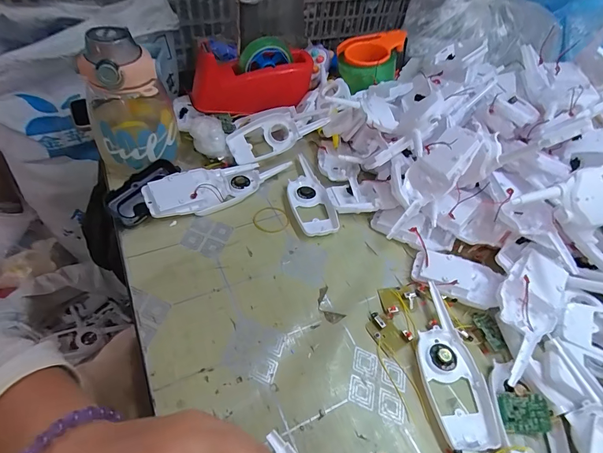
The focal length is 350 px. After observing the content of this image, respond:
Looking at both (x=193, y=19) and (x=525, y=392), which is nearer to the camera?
(x=525, y=392)

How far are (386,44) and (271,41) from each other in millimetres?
216

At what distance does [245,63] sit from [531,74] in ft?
1.454

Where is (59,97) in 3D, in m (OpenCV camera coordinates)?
(-0.441, -0.235, 0.631)

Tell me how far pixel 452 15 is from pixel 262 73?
37.8 centimetres

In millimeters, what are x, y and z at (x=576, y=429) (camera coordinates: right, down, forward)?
(249, 184, 314)

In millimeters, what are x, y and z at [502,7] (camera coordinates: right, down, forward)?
(365, -397, 630)

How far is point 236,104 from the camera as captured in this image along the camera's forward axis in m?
0.617

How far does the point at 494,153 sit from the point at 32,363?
50.4cm

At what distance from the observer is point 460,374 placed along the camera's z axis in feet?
1.161

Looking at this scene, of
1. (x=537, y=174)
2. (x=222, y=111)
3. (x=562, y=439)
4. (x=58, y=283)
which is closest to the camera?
(x=562, y=439)

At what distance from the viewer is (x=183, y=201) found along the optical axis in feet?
1.474

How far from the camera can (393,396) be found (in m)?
0.341

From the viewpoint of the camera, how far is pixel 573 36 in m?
0.674

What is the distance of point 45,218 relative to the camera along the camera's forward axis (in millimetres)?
839

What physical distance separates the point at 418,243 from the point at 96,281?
2.427ft

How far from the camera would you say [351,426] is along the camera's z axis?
0.318 metres

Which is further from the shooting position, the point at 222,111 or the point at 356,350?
the point at 222,111

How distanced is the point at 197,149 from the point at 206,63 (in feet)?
0.431

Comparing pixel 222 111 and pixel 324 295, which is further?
pixel 222 111

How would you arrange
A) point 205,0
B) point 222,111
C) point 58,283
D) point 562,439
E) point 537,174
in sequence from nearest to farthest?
point 562,439
point 537,174
point 222,111
point 58,283
point 205,0

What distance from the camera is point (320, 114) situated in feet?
1.852

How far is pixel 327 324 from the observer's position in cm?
38.4
